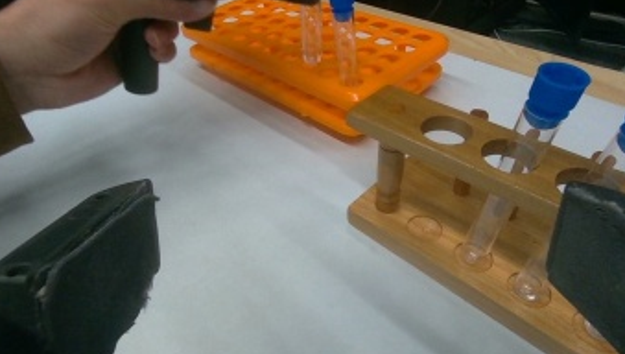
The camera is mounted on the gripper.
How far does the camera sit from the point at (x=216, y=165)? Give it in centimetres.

Somewhere near 31.2 centimetres.

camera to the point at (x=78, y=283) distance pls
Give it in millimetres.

Looks like 62 millimetres.

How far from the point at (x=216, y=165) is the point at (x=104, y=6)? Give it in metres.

Estimated: 0.133 metres.

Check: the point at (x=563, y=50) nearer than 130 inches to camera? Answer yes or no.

yes

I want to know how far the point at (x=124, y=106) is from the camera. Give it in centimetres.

Depth: 39.0 centimetres.

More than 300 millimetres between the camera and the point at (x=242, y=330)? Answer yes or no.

no

